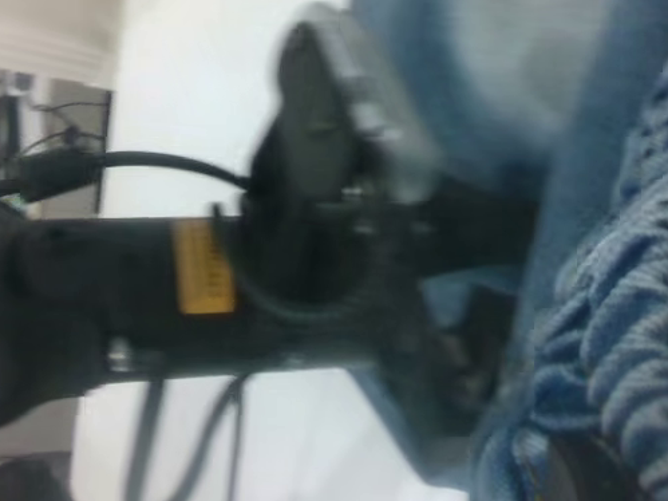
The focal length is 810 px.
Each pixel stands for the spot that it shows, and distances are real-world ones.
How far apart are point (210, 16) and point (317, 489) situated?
0.412m

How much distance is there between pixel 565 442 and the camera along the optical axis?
117 mm

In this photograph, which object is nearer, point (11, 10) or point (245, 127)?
point (245, 127)

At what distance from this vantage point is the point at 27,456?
10.217 ft

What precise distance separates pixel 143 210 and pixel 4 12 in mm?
304

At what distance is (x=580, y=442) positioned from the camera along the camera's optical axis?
0.117 m

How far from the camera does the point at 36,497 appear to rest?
2667mm

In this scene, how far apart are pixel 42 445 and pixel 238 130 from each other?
2856mm

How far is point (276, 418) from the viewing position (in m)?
0.574

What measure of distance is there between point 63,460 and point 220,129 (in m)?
2.815

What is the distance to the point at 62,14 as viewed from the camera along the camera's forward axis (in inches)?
37.34

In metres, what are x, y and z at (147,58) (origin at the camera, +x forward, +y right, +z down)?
(0.831, -0.189, -0.195)

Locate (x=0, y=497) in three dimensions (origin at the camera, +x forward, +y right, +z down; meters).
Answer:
(2.637, -1.090, 0.809)

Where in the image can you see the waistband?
[641, 344]

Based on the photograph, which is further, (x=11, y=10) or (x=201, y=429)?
(x=11, y=10)

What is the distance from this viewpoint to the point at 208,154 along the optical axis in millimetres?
696

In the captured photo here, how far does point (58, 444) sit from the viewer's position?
3.180 metres

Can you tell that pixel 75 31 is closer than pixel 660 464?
No
